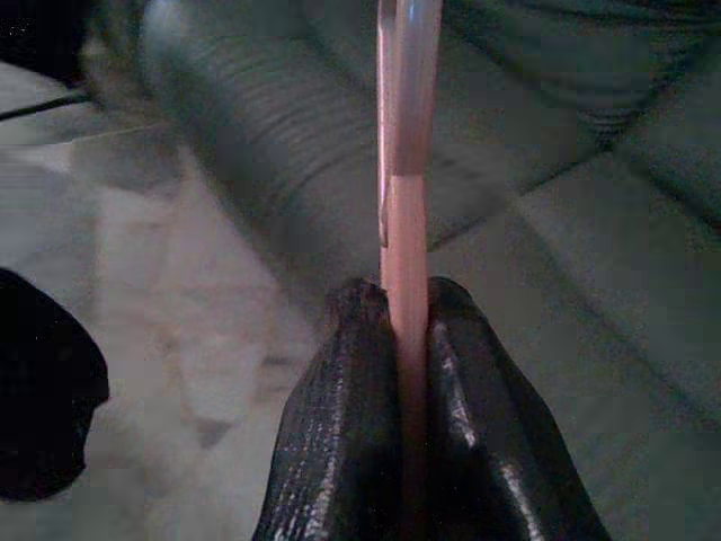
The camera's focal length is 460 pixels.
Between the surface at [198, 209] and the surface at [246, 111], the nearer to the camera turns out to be the surface at [246, 111].
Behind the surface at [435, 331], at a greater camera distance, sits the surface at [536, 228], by 46.0cm.
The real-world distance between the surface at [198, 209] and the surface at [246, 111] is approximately 43.9cm.
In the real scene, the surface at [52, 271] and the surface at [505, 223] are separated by 76.1cm, point to point.
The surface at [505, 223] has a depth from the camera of 51.6cm.
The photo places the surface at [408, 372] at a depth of 7.1cm.
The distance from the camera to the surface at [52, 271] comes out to 78.8cm.
